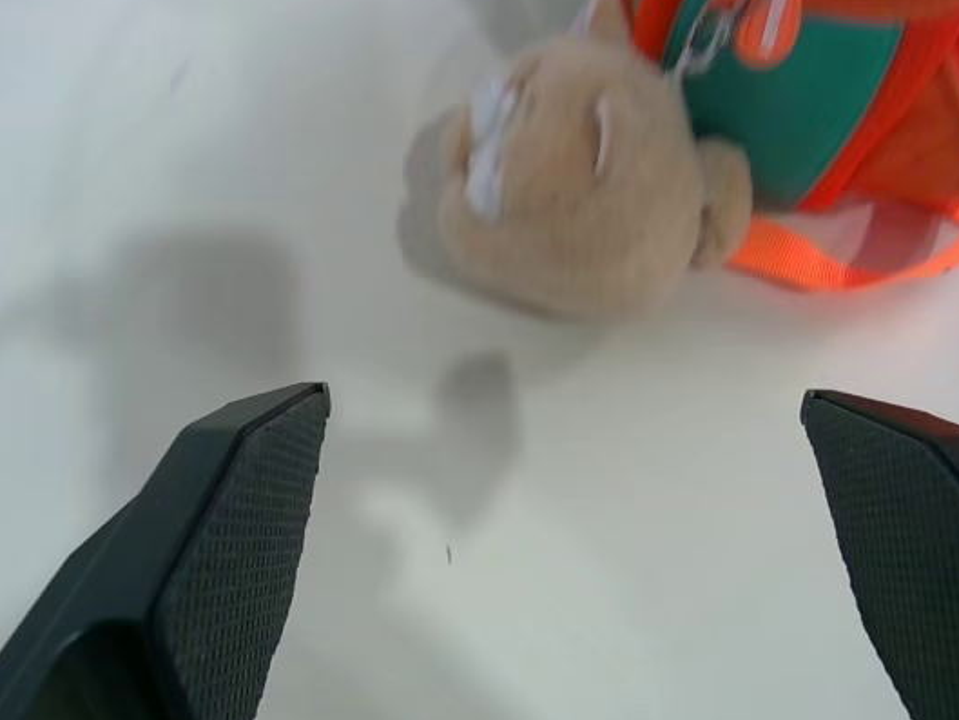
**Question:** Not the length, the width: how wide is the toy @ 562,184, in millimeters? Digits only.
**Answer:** 67

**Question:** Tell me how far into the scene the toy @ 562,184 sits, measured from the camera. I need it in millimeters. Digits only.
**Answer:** 166

